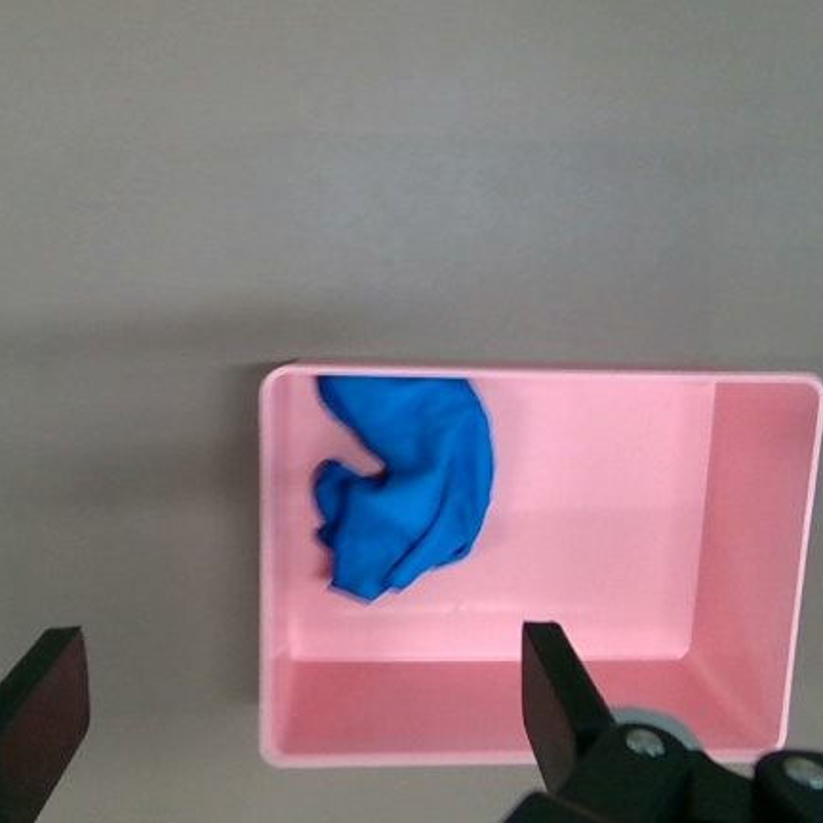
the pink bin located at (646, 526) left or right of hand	Right
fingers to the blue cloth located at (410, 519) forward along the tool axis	30 cm
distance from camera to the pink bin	53 cm
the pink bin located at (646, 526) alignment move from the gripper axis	Right: 22 cm, down: 10 cm
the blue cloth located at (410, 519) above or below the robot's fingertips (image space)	Above
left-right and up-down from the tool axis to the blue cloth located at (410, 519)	Right: 5 cm, down: 7 cm
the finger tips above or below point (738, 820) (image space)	Above
